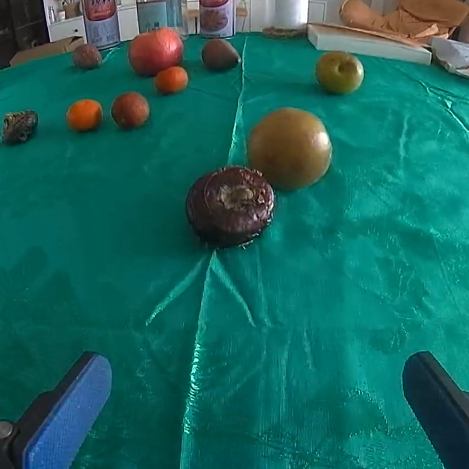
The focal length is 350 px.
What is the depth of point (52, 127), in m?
0.279
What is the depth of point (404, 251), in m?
0.172
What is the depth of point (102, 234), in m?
0.177
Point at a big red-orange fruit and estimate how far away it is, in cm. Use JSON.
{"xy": [156, 50], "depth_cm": 33.2}
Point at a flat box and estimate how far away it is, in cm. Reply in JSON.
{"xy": [368, 41], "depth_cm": 45.6}
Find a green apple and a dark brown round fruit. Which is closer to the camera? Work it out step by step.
Green apple: at (340, 73), depth ≈ 29.9 cm
Dark brown round fruit: at (231, 206), depth ≈ 16.1 cm
Comparison: 16.1 < 29.9
Answer: dark brown round fruit
